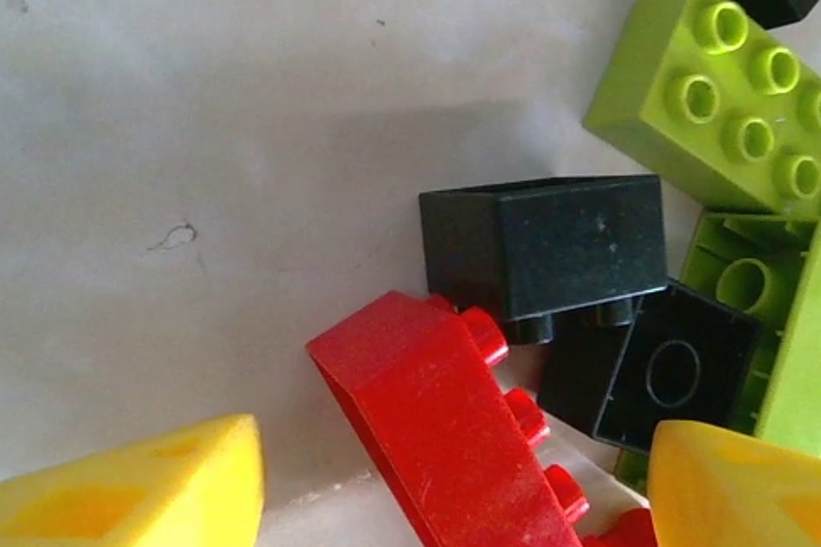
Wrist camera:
In 3D, how far are the fingertips from the red lego @ [413, 390]? A rough figure will do. Tell me briefly.
The fingertips are 1 cm from the red lego @ [413, 390].
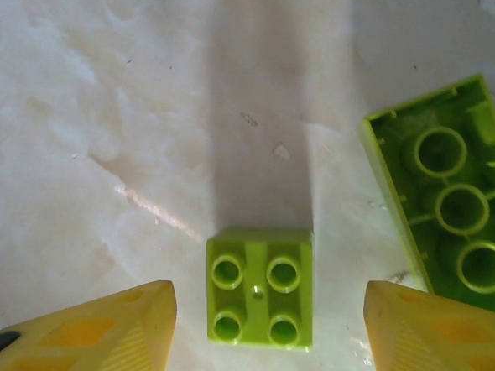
In 3D, how far are the fingertips from the longer green brick @ [453, 199]? A rough figure will do. Tell me briefly.
The fingertips are 6 cm from the longer green brick @ [453, 199].
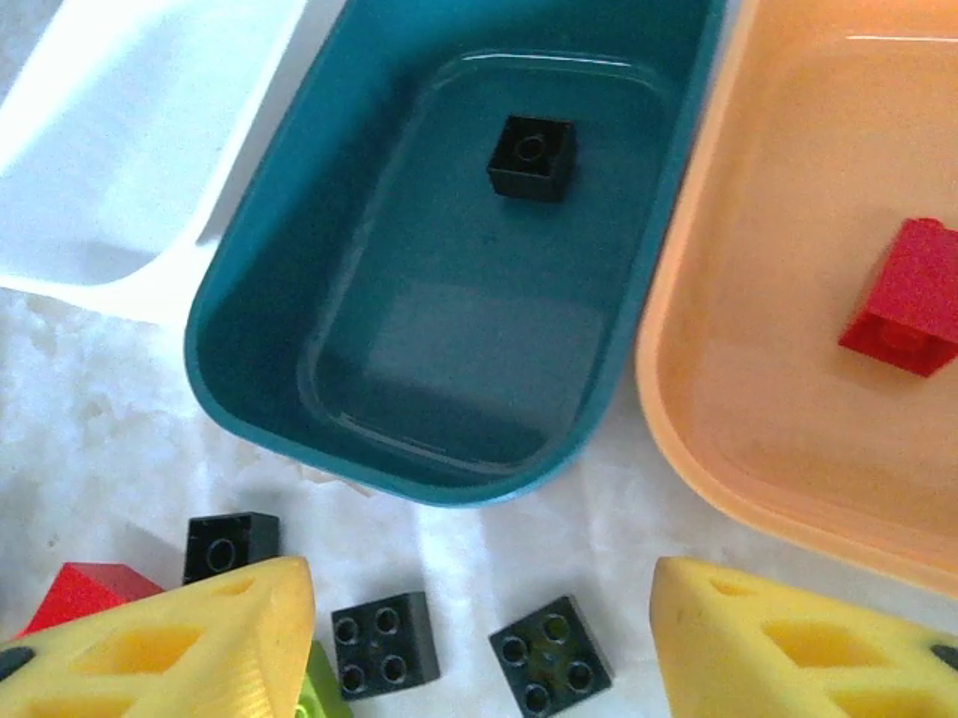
In 3D, how far are the fingertips from the teal tub @ [238, 299]? A rough figure will do. Tell me briefly.
The fingertips are 19 cm from the teal tub @ [238, 299].
